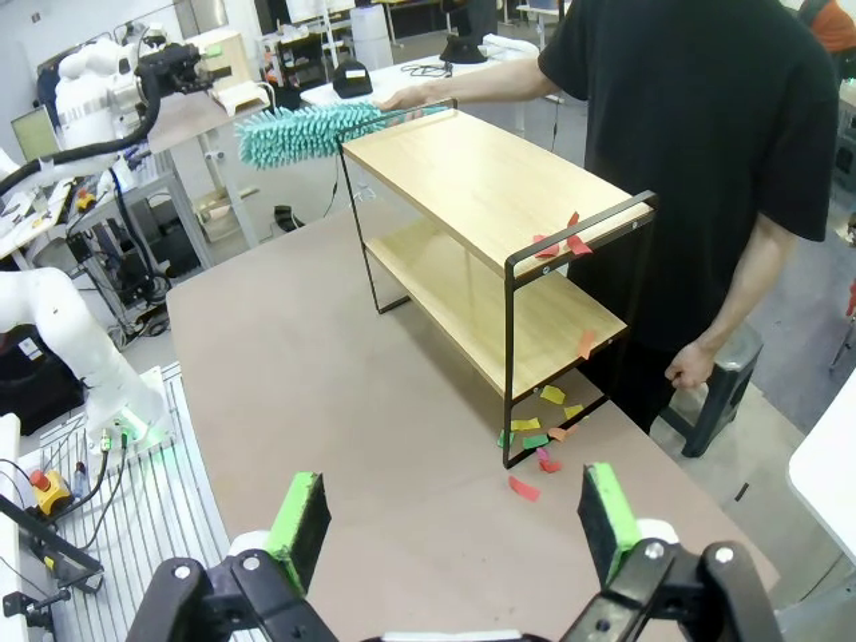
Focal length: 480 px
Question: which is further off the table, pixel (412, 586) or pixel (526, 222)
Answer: It's pixel (526, 222).

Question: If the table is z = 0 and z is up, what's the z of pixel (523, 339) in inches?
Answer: It's 6.3 inches up.

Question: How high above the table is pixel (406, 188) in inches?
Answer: Its height is 13.5 inches.

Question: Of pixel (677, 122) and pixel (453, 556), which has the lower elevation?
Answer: Pixel (453, 556) is lower.

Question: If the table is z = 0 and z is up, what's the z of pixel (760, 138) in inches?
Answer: Its height is 15.6 inches.

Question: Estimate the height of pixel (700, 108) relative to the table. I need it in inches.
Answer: Its height is 16.2 inches.

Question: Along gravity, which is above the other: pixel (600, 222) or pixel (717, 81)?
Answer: Pixel (717, 81) is higher.

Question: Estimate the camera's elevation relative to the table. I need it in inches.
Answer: It's 24.5 inches up.

